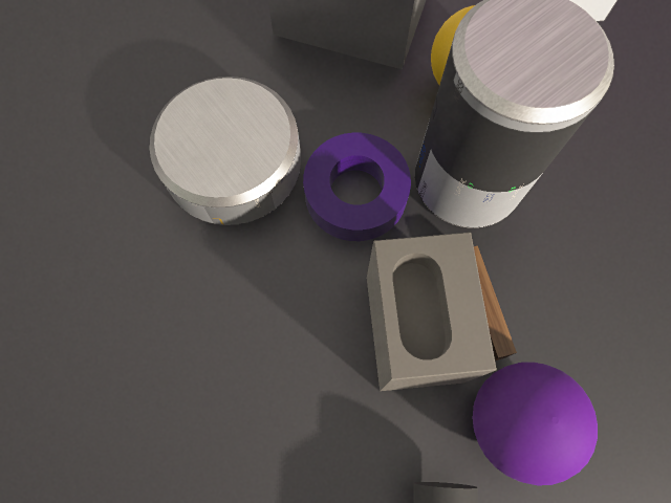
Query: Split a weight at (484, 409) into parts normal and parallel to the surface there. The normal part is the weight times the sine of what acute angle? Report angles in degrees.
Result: 21°
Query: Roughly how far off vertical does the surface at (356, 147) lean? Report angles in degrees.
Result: 90°
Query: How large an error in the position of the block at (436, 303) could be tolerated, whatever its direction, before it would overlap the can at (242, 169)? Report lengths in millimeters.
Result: 68 millimeters
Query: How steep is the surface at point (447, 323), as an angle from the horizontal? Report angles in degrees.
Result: 86°
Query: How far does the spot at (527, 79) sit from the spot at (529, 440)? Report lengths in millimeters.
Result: 152 millimeters
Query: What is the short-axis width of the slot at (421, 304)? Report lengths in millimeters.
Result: 23 millimeters
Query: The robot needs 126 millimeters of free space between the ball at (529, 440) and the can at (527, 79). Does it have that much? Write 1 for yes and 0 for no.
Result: 0
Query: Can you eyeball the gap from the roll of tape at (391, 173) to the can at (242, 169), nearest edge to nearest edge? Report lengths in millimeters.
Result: 5 millimeters
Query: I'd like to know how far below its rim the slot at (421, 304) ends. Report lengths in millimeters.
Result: 16 millimeters
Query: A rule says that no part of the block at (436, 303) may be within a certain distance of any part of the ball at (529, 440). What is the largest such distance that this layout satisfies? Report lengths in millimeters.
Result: 5 millimeters
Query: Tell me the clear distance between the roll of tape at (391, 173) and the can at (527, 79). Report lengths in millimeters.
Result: 5 millimeters
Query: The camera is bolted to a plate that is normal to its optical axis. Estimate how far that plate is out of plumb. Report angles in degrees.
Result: 71°
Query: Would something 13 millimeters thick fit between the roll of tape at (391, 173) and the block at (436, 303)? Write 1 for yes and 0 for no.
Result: 1
